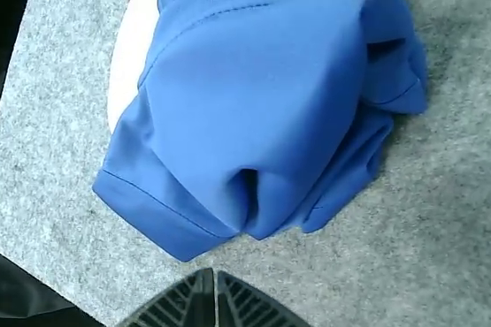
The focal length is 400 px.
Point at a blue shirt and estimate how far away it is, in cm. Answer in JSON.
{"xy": [257, 115], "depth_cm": 15.0}
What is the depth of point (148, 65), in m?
0.190
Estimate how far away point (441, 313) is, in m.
0.209
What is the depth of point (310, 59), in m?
0.135
